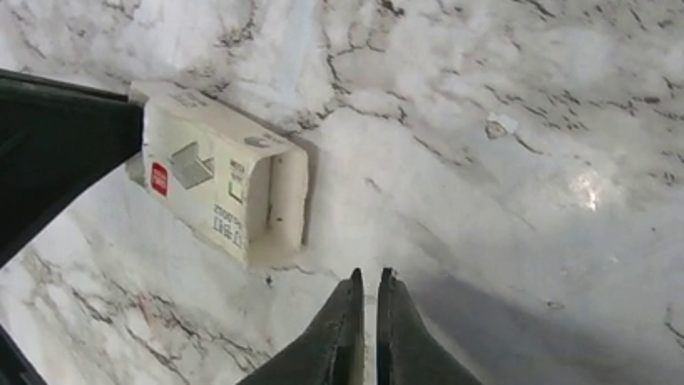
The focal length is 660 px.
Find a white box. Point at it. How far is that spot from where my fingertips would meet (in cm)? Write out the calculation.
Where the fingertips would meet: pixel (372, 298), depth ≈ 14.9 cm
White box: pixel (233, 178), depth ≈ 16.3 cm
Ahead = object depth − fingertip depth = 16.3 − 14.9 = 1.4 cm
Right of the fingertips ≈ -3.5 cm
Down from the fingertips ≈ -2.8 cm
Straight-line distance = √(ahead² + right² + down²) = √(1.4² + (-3.5)² + (-2.8)²) = 4.7 cm
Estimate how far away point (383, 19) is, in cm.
14.9
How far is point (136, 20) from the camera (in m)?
0.21
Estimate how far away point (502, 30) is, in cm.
13.2
